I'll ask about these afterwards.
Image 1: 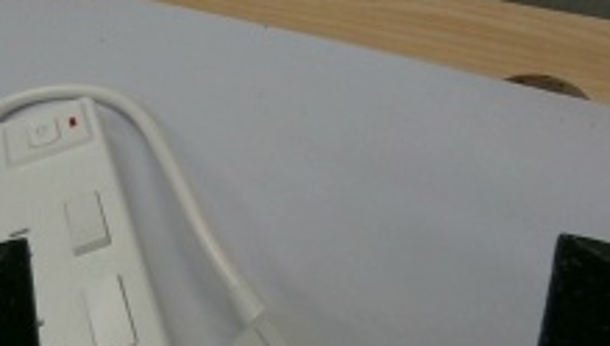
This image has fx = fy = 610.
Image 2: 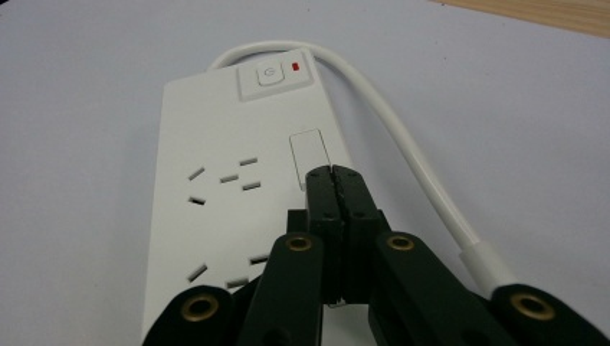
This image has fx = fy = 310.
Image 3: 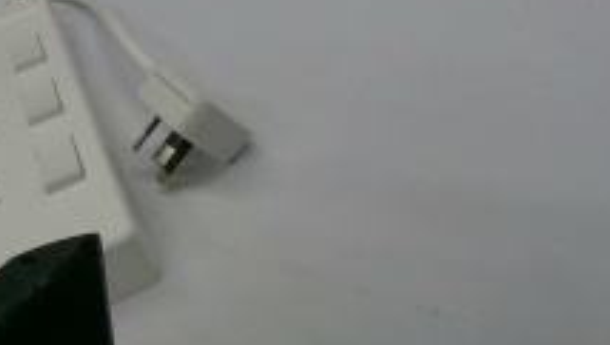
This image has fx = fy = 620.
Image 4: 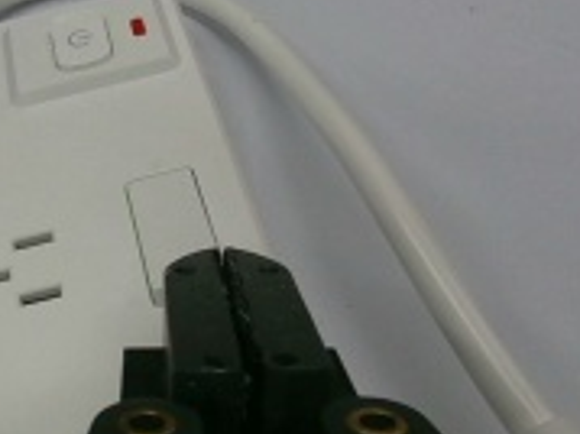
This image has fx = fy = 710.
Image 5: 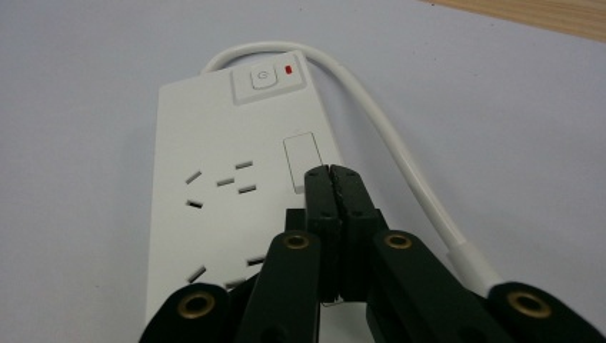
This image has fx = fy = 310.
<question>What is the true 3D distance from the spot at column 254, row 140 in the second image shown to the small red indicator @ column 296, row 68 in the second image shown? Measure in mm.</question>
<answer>48 millimetres</answer>
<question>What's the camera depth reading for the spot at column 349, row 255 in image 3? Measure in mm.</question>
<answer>201 millimetres</answer>
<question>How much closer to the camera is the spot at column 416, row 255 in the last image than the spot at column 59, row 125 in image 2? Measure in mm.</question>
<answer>141 millimetres</answer>
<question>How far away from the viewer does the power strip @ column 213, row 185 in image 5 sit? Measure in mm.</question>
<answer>134 millimetres</answer>
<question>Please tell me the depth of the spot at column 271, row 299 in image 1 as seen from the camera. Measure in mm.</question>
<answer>228 millimetres</answer>
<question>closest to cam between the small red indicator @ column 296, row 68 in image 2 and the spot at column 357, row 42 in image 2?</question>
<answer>the small red indicator @ column 296, row 68 in image 2</answer>
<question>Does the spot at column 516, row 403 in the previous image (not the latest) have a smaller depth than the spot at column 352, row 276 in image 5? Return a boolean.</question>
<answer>false</answer>
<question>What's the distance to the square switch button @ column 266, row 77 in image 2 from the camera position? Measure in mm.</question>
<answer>159 millimetres</answer>
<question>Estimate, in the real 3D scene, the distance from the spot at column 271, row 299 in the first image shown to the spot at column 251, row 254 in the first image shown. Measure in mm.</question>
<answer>23 millimetres</answer>
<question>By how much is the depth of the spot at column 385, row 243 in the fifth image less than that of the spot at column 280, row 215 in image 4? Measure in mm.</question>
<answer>95 millimetres</answer>
